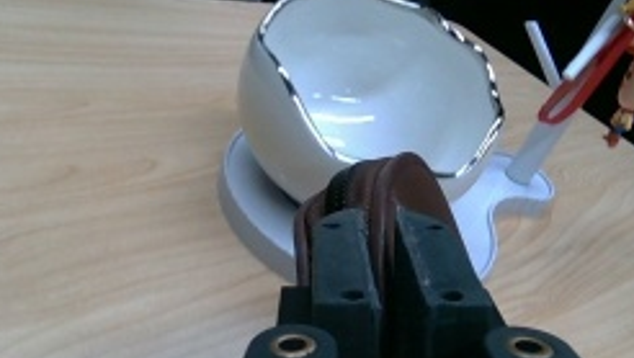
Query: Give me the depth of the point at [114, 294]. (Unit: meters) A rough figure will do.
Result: 0.23 m
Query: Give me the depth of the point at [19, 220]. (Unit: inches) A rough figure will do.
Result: 10 in
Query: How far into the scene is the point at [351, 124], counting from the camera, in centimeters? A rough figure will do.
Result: 34 cm
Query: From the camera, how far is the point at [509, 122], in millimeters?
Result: 535 mm
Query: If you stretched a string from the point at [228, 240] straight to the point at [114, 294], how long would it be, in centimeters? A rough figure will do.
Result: 7 cm
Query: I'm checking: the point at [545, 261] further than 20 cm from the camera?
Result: yes
